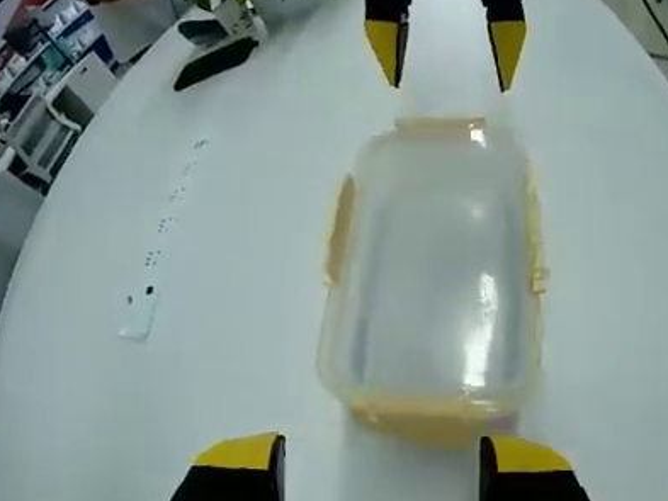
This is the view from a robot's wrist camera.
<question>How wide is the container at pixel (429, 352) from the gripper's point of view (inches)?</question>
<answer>6.2 inches.</answer>
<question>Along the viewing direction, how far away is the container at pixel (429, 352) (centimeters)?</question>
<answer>23.4 centimeters.</answer>
